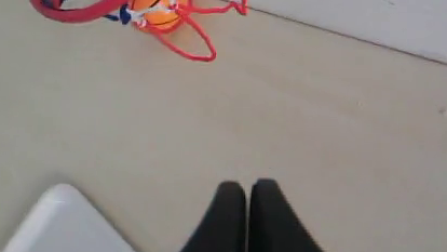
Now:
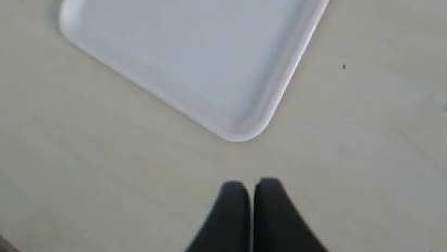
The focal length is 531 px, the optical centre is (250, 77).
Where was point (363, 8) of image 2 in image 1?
out of view
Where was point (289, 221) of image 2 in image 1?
on the gripper
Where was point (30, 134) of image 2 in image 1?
out of view
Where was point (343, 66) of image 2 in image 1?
out of view
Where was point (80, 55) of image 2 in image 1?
out of view
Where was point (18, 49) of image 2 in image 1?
out of view
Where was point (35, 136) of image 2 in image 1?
out of view
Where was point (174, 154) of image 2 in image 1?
out of view
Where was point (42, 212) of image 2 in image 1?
out of view
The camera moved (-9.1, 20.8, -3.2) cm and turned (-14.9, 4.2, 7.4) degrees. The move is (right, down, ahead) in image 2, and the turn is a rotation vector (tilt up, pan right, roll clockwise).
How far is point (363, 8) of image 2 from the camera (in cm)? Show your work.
In image 1: out of view, so can't triangulate
Estimated depth ≈ 39.3 cm
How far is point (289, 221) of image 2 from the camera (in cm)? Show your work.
In image 1: it moves with the camera, so can't triangulate
Estimated depth ≈ 9.6 cm
